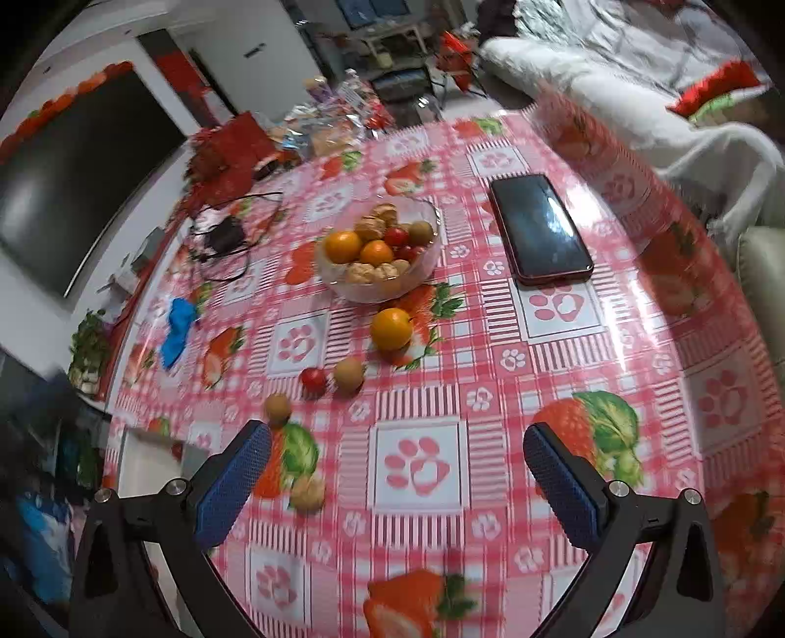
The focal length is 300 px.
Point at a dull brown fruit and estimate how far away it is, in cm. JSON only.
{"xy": [350, 371], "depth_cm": 24.0}
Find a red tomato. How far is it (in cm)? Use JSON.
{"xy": [396, 238], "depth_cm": 27.7}
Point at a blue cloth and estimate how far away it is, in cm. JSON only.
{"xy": [184, 311], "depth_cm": 40.0}
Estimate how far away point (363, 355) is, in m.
0.27
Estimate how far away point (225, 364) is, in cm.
32.9
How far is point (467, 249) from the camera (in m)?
0.29
